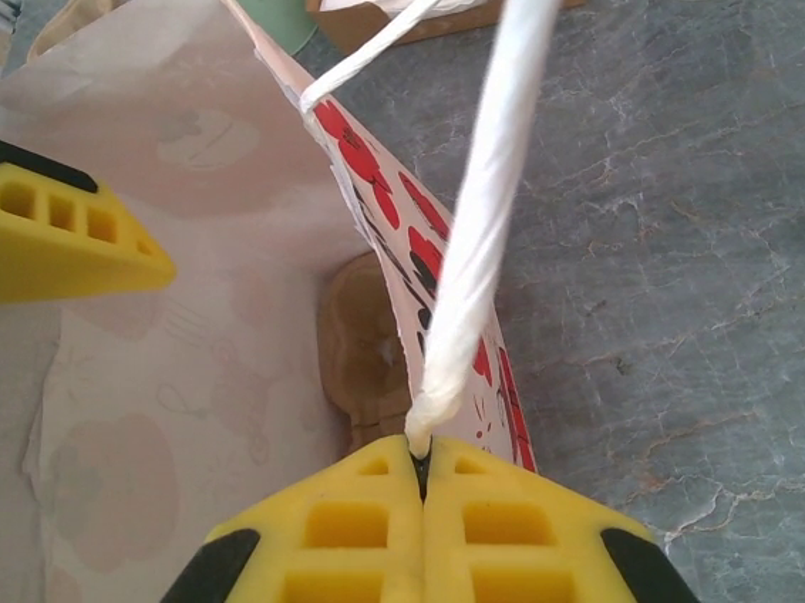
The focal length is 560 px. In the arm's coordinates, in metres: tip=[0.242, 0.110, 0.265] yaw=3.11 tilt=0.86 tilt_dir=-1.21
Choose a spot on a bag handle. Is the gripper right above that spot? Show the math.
Bag handle: pixel (499, 162)
Going straight down, the gripper lands at: (611, 449)
Offset right in the image: about 0.022 m (measured parallel to the ground, though from here the point appears left of the landing spot)
Offset up in the image: about 0.040 m
Image right, in the arm's axes = (cos(yaw), sin(yaw)) = (cos(3.11), sin(3.11)) = (-1.000, 0.032)
Image up, in the arm's axes = (-sin(yaw), cos(yaw)) = (-0.032, -1.000)
Move = offset right * image right + offset up * image up = 0.022 * (-1.000, 0.032) + 0.040 * (-0.032, -1.000) = (-0.023, -0.039) m
Goal = tip + move = (0.242, 0.110) + (-0.023, -0.039) = (0.219, 0.071) m
Distance to move = sqrt((-0.023)^2 + (-0.039)^2) = 0.045 m
Lined up (within 0.02 m)? 0.045 >= 0.02, so no
